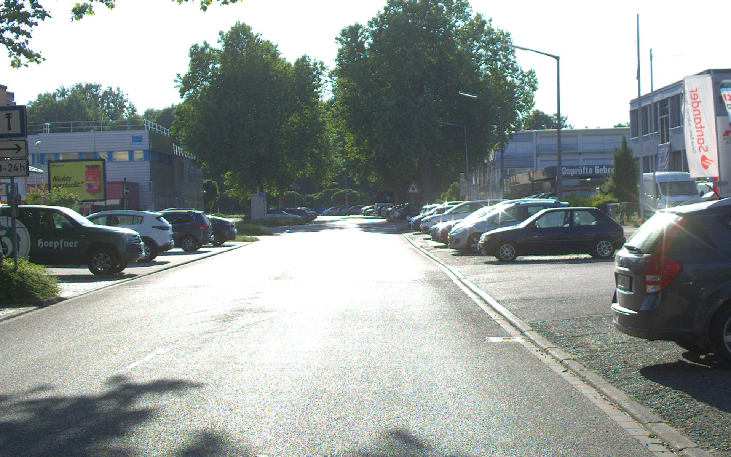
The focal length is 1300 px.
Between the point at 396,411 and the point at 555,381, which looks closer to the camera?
the point at 396,411

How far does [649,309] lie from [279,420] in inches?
146

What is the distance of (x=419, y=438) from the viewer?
29.1 feet

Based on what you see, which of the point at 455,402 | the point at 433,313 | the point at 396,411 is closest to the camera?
the point at 396,411

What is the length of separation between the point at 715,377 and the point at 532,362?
2.61m

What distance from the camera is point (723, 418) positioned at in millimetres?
9419

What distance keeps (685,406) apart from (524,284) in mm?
15463

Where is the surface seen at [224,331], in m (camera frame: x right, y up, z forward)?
(-1.83, -1.40, 17.19)

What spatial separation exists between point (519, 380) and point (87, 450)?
16.2 ft

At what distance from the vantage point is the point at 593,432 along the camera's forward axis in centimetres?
928

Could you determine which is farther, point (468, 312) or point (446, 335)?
point (468, 312)

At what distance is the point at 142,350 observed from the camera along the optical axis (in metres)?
15.2

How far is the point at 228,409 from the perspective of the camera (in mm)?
10246

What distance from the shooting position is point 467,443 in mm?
8771

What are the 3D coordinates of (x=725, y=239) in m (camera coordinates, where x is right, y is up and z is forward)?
(3.18, -0.14, 11.46)

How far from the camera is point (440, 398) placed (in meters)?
10.9

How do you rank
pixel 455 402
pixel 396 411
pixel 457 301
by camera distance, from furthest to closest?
pixel 457 301 > pixel 455 402 > pixel 396 411

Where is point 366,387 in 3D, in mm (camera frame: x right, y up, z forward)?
(27, -1441, 11586)

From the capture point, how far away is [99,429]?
9248 millimetres

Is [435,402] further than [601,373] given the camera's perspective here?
No

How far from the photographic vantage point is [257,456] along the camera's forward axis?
822cm

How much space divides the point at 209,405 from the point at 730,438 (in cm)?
407

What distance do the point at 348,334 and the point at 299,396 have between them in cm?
583
